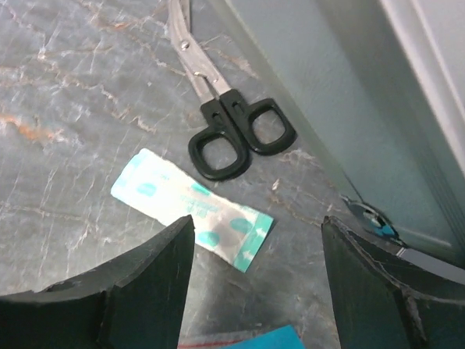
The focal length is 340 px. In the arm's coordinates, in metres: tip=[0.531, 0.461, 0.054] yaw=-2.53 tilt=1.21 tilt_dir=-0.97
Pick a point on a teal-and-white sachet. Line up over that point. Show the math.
Teal-and-white sachet: at (154, 186)
Spot straight below the gripper: (256, 235)
Error right in the picture ≈ -0.058 m
Error up in the picture ≈ 0.027 m
Picture right, in the arm's axes = (cos(yaw), sin(yaw)) = (cos(-2.53), sin(-2.53)) = (-0.819, -0.574)
Picture up, in the arm's axes = (-sin(yaw), cos(yaw)) = (0.574, -0.819)
Move = error right · picture right + error up · picture up = -0.058 · (-0.819, -0.574) + 0.027 · (0.574, -0.819) = (0.063, 0.011) m
Goal = tip + move = (0.531, 0.461) + (0.063, 0.011) = (0.594, 0.472) m
Length of the move = √(0.063² + 0.011²) = 0.064 m
Lined up to begin with (within 0.02 m)? 0.064 ≥ 0.02, so no
